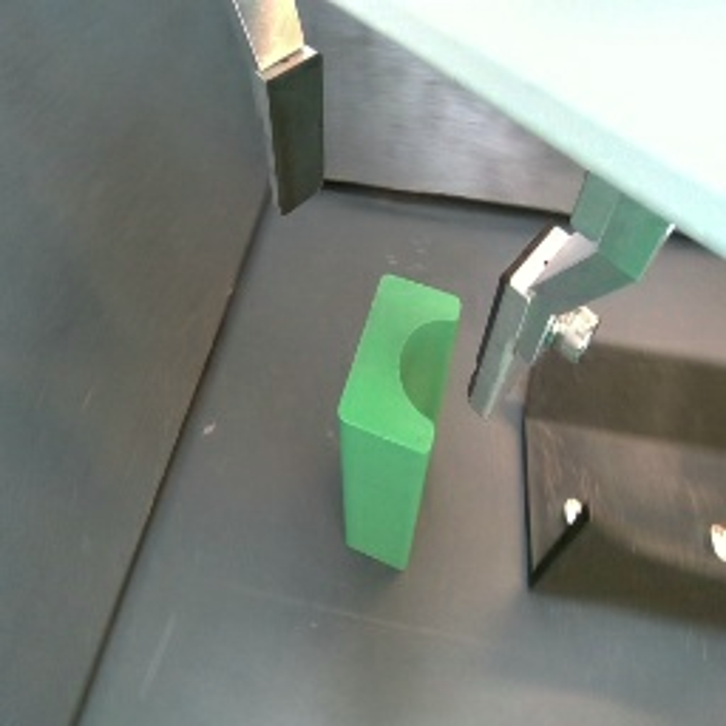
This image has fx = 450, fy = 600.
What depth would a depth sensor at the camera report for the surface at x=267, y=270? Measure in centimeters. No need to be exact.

About 34 cm

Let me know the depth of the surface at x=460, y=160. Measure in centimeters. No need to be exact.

About 36 cm

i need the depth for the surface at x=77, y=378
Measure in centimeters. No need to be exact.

About 23 cm

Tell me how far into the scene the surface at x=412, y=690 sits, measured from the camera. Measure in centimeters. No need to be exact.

About 21 cm

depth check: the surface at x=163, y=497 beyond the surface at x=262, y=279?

Nope

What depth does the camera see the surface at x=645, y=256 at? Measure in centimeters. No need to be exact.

About 9 cm

